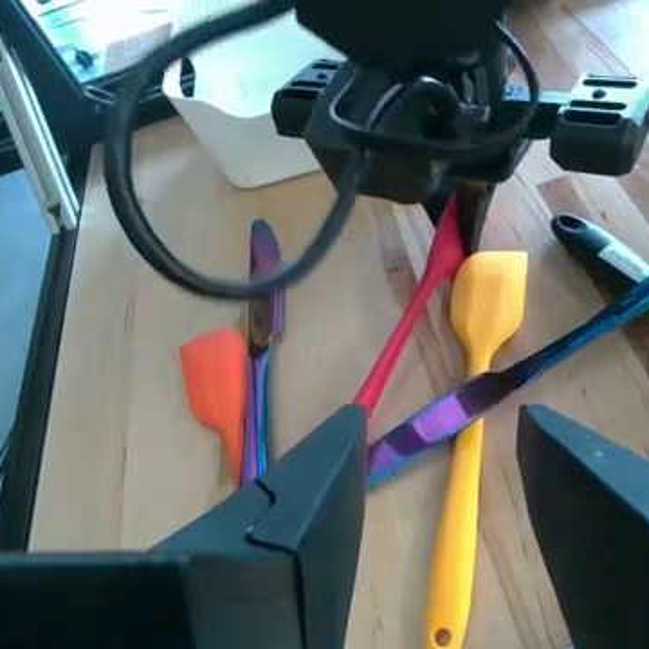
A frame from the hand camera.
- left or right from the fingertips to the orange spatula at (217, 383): Left.
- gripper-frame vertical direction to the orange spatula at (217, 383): Down.
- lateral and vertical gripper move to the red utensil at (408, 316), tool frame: 0.4cm to the left / 5.1cm down.
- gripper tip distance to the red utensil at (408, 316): 20.8cm.
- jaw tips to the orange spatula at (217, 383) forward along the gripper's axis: 18.9cm.
